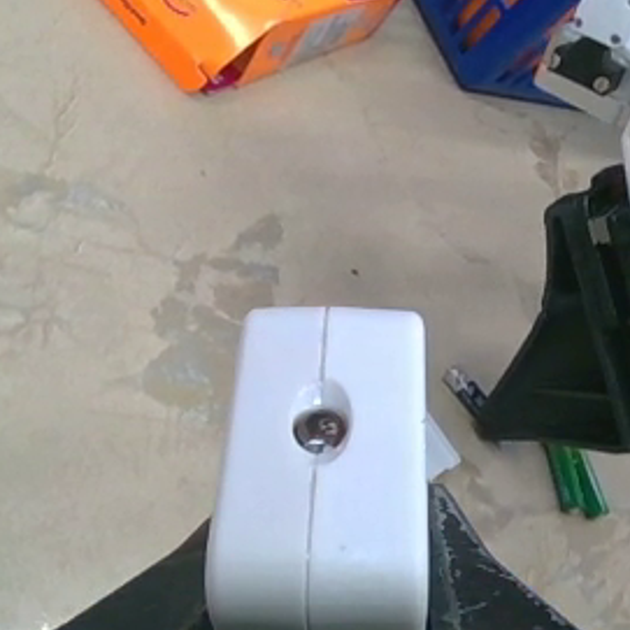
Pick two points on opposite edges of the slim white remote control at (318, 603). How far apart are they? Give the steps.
Real size ≈ 1.9 cm
Endpoints: (209, 600), (427, 607)
Apparent size = √((427 − 209)² + (607 − 600)²) = 218 px
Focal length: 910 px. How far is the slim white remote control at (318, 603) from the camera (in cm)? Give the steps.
Distance = focal length × real size ÷ apparent size = 910 × 1.9 ÷ 218 = 7.9 cm
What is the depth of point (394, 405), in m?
0.085
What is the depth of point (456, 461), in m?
0.392
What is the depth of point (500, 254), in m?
0.495
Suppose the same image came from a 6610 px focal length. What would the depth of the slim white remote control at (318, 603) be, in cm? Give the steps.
Distance = focal length × real size ÷ apparent size = 6610 × 1.9 ÷ 218 = 57.6 cm
